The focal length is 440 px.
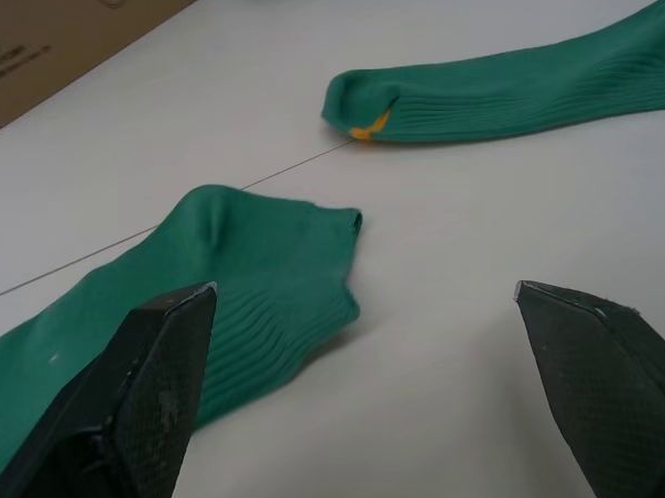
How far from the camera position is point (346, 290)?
0.138 metres

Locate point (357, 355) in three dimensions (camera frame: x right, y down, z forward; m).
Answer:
(0.007, 0.032, 0.129)

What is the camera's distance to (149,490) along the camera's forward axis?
2.47 inches

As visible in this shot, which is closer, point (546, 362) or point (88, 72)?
point (546, 362)

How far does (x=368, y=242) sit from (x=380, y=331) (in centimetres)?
4.4

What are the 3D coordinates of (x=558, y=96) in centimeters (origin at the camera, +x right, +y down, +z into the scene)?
(10.1, -6.8, 19.4)

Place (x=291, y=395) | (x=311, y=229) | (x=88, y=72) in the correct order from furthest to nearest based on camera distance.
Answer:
(x=88, y=72), (x=311, y=229), (x=291, y=395)

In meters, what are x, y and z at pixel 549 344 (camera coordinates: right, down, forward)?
(0.043, 0.019, 0.087)

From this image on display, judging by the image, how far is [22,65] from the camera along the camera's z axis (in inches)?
12.94

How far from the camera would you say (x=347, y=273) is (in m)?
0.150

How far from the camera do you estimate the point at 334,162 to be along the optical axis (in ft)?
0.679

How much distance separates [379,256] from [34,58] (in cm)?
34.0

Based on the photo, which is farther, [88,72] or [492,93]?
[88,72]

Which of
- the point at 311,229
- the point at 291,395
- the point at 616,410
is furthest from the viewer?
the point at 311,229

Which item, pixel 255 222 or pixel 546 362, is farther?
pixel 255 222

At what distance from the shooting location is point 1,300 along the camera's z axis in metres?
0.179

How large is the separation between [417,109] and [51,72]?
313 millimetres

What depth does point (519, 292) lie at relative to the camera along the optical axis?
10.1 centimetres

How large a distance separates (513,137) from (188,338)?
0.558 feet

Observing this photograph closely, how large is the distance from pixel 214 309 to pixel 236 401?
3.5 cm

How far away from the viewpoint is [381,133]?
20.0 cm

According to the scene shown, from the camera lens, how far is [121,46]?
0.405m

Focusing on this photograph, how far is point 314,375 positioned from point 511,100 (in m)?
0.159
